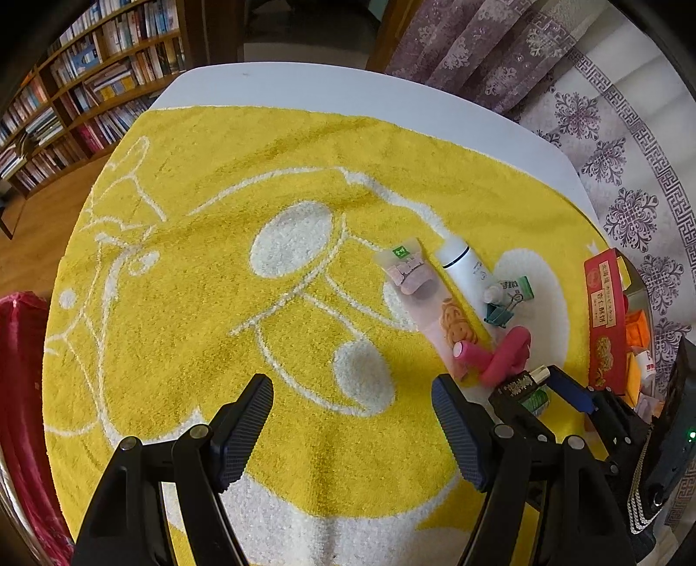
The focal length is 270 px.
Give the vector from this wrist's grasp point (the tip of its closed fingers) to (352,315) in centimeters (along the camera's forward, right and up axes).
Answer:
(5.8, 0.0, 2.8)

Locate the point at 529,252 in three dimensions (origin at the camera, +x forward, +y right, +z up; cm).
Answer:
(24.9, 19.9, 6.1)

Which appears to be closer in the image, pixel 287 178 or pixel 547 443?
pixel 547 443

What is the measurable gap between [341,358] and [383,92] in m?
0.357

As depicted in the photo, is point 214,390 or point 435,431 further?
point 435,431

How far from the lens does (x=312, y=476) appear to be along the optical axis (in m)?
0.152

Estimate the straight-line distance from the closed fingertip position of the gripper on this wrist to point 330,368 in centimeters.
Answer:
4.9

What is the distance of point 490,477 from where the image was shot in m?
0.059

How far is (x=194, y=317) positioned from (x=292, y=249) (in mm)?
88

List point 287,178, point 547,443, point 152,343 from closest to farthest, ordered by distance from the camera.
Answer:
point 547,443 < point 152,343 < point 287,178

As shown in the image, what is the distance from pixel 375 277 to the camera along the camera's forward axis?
7.87 inches

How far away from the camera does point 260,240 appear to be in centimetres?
18.9

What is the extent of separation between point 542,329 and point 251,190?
307 mm

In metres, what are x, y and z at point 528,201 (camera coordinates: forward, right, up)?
(0.273, 0.229, 0.137)

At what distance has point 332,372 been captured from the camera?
6.93 inches

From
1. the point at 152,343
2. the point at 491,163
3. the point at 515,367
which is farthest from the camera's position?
the point at 491,163

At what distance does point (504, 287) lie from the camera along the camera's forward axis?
20.1 centimetres

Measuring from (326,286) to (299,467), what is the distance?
0.128 metres

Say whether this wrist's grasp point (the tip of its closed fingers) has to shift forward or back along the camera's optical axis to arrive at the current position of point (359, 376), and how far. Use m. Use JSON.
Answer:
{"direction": "forward", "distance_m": 0.048}

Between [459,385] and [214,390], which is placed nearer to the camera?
[214,390]

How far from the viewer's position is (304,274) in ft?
0.620

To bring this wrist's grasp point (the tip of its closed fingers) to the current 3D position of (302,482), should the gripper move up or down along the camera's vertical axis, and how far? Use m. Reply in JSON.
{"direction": "down", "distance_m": 0.083}

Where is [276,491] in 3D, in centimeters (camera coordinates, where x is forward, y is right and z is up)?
(14.5, -5.2, -12.5)

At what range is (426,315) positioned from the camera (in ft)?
0.627

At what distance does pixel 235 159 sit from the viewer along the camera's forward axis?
7.97 inches

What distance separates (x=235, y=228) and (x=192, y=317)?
0.245 feet

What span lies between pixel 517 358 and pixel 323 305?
15.4cm
